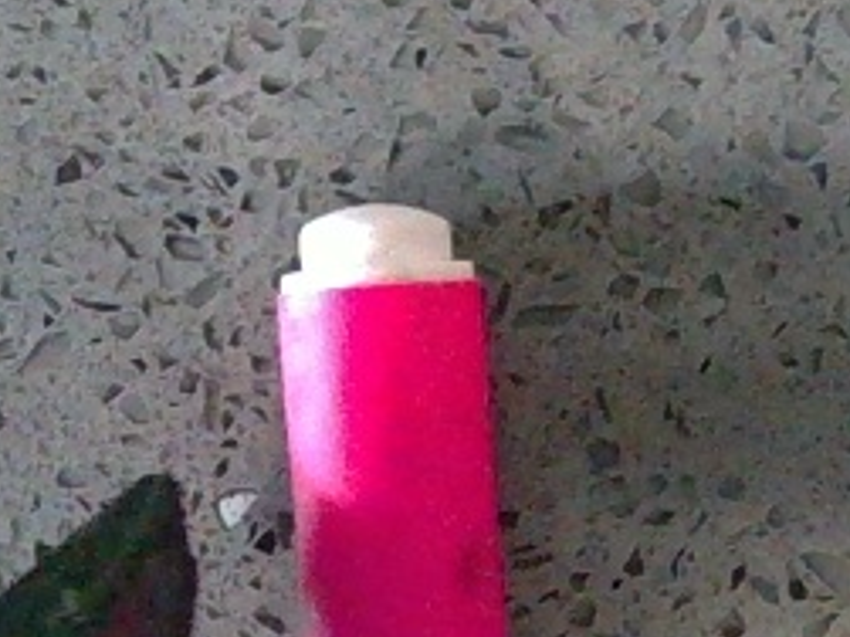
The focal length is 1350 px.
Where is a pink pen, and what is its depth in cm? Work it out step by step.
Location: (377, 310)
Edge pixels: (308, 623), (504, 608)
Apparent size = √((504 - 308)² + (623 - 608)²) = 197 px
Physical size ≈ 1.4 cm
Distance = focal length × physical size / apparent size = 1350 × 1.4 / 197 = 9.6 cm
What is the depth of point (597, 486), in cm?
10.5
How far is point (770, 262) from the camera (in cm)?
10.4
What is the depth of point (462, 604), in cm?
9.7
